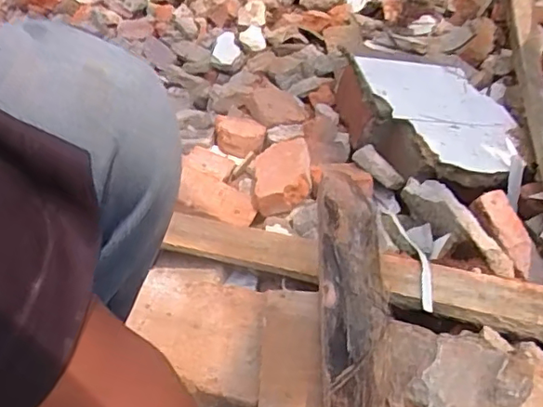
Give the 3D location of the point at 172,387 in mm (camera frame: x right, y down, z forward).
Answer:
(-44, 82, 253)

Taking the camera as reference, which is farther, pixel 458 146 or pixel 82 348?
pixel 458 146

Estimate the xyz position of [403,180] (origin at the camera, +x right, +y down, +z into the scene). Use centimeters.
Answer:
(20.2, -3.5, 87.8)

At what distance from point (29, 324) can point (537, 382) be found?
1.697ft

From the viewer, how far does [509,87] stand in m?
1.120

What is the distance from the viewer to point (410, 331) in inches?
23.89

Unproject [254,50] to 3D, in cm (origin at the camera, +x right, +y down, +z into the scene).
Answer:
(-3.7, -32.6, 121.5)

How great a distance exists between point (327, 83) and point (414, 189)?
1.161ft

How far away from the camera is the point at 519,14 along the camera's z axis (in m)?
1.136

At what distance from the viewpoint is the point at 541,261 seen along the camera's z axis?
0.766 meters

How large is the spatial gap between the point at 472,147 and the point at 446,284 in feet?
0.976

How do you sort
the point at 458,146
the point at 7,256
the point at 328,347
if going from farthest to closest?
the point at 458,146, the point at 328,347, the point at 7,256

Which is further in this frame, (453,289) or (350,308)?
(453,289)

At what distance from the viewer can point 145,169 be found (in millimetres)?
258

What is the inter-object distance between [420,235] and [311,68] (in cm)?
48.9

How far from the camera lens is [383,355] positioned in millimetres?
491

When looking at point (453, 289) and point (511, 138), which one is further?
point (511, 138)

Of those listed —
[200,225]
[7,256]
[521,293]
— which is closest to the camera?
[7,256]

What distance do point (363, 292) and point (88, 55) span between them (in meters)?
0.371

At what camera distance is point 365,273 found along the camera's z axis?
0.567 meters

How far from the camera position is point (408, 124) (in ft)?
2.946

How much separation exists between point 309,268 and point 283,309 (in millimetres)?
122

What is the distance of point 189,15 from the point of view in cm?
132.5
